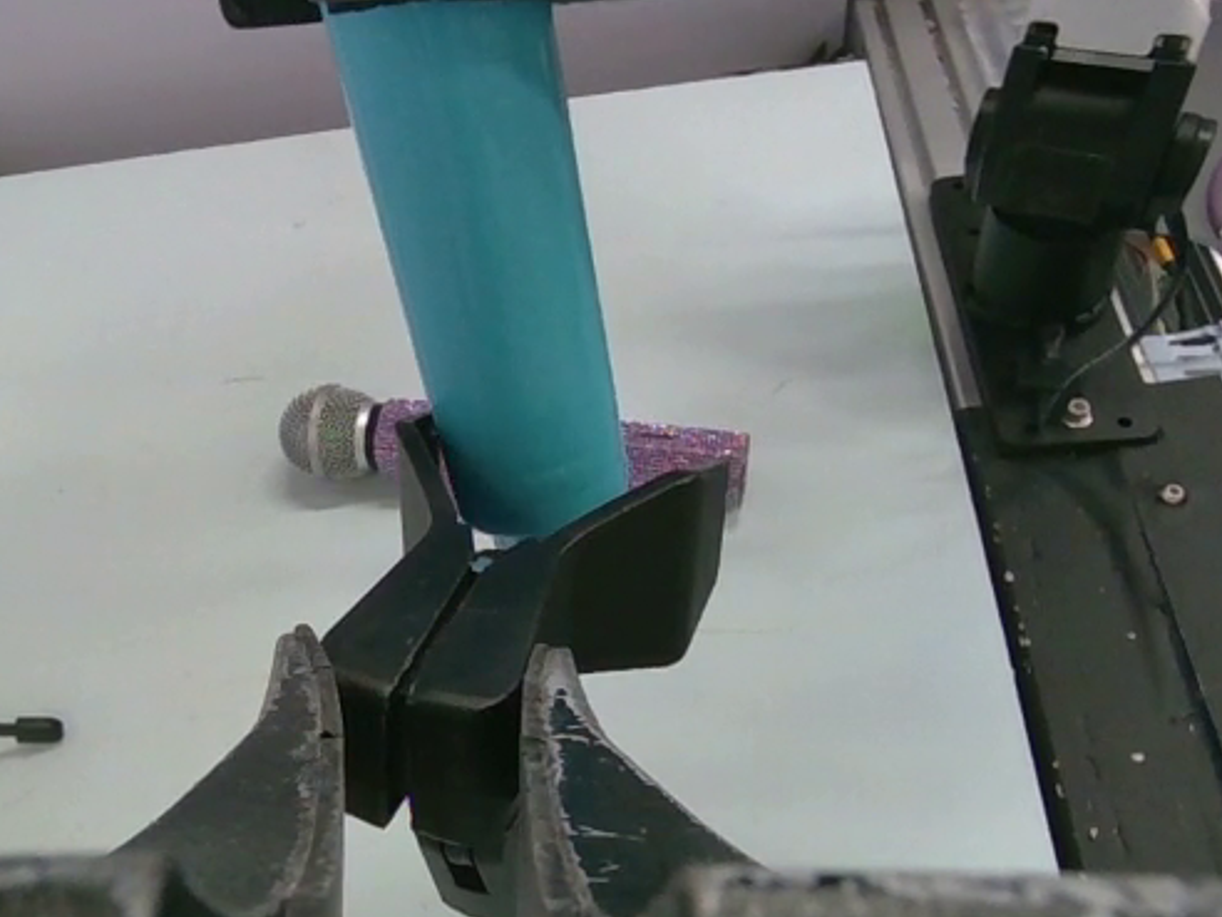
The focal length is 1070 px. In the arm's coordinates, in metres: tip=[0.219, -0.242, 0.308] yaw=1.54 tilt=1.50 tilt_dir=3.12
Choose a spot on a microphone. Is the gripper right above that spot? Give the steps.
Microphone: at (341, 423)
Going straight down, the gripper lands at: (450, 672)
Error right in the image ≈ -0.118 m
Error up in the image ≈ 0.298 m
Image right, in the arm's axes = (cos(yaw), sin(yaw)) = (cos(1.54), sin(1.54)) = (0.031, 1.000)
Image up, in the arm's axes = (-sin(yaw), cos(yaw)) = (-1.000, 0.031)
Move = error right × image right + error up × image up = -0.118 × (0.031, 1.000) + 0.298 × (-1.000, 0.031) = (-0.302, -0.109) m
Target = tip + move = (0.219, -0.242) + (-0.302, -0.109) = (-0.083, -0.351) m
Distance to move = √((-0.302)² + (-0.109)²) = 0.321 m
Lined up (within 0.02 m)? 0.321 ≥ 0.02, so no
